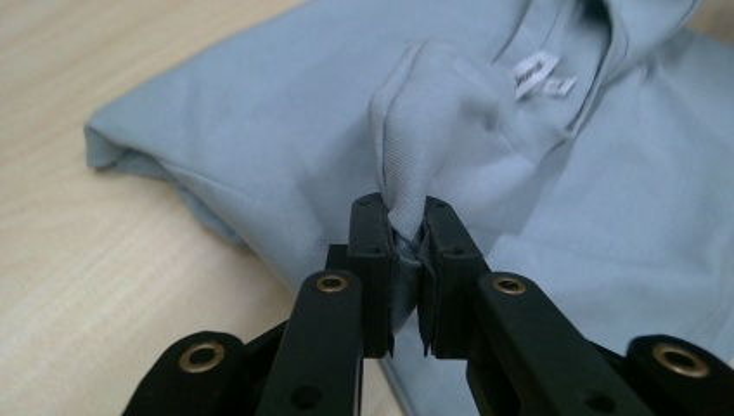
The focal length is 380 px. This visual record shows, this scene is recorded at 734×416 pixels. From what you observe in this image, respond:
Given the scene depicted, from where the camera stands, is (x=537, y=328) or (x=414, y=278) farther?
(x=414, y=278)

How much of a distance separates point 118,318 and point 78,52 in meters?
0.142

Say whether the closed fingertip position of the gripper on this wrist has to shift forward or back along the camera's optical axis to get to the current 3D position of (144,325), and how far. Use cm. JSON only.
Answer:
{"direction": "forward", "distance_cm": 2.0}

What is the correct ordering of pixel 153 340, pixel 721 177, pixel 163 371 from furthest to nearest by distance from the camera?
pixel 721 177, pixel 153 340, pixel 163 371

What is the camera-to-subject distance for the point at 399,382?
0.375 feet

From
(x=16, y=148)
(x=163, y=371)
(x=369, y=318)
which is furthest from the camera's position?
(x=16, y=148)

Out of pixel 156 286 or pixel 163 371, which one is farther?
pixel 156 286

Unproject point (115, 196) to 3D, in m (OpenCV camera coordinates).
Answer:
(-0.105, -0.005, 0.155)

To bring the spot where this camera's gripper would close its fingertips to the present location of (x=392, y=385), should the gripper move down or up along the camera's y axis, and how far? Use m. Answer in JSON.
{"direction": "down", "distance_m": 0.048}

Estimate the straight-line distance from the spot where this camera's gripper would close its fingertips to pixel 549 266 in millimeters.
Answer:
71

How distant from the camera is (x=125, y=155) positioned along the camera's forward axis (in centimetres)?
16.2

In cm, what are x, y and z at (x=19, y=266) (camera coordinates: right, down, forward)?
(-12.7, 2.1, 13.6)

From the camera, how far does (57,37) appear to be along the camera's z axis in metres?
0.191

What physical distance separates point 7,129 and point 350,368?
197 mm

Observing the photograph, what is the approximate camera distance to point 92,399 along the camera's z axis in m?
0.121

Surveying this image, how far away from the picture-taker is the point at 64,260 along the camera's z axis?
140 millimetres

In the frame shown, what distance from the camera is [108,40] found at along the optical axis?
19.5 cm

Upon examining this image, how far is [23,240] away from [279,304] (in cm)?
9.9

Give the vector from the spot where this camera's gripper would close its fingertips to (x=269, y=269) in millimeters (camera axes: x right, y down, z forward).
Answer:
(-49, 17, 37)

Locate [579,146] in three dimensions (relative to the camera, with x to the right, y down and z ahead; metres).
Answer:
(0.102, -0.030, 0.180)

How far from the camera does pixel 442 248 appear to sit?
80 mm

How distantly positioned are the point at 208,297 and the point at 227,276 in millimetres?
10

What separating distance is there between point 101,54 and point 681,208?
29.3 centimetres

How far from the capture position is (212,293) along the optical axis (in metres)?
0.143

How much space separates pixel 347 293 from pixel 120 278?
0.374 ft

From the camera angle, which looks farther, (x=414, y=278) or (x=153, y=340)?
(x=153, y=340)

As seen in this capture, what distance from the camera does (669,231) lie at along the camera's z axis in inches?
6.56
